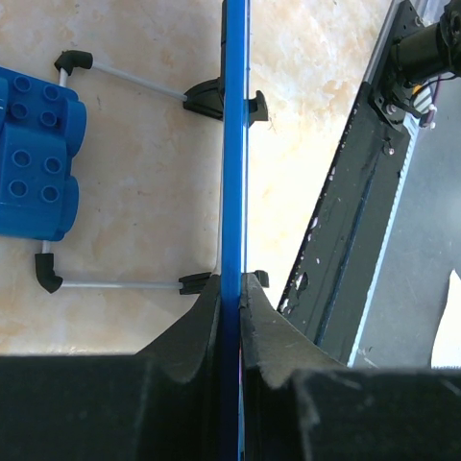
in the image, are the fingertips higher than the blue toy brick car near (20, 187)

No.

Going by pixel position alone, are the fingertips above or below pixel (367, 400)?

In the camera image, the fingertips are above pixel (367, 400).

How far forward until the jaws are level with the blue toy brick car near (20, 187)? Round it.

Estimated 8 centimeters.

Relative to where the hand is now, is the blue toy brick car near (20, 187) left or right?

My answer: left.

